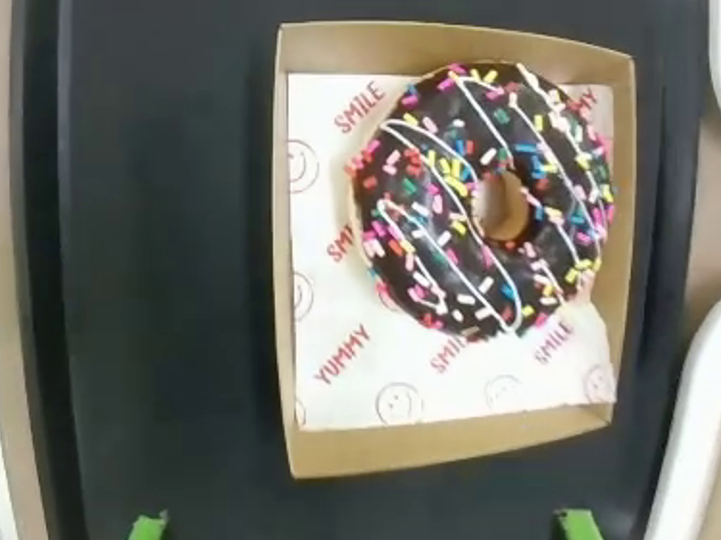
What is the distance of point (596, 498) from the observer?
0.265 meters

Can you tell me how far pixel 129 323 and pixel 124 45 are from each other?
3.53 inches

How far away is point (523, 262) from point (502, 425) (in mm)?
64

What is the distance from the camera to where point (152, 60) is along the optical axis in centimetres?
20.7

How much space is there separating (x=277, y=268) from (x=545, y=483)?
0.439ft

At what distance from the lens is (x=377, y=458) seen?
0.238 m

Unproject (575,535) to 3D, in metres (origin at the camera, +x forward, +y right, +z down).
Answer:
(0.119, 0.040, 0.048)

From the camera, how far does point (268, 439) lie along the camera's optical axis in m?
0.234

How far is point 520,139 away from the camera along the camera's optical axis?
215 millimetres

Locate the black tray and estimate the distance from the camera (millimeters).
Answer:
(147, 225), 215 millimeters

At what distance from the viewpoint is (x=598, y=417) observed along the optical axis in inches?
10.08

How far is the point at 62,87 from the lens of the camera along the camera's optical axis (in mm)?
202

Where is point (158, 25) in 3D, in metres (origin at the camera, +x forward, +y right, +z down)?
(0.205, -0.062, -0.077)

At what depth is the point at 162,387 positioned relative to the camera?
225 millimetres

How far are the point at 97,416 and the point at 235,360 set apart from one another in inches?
2.03
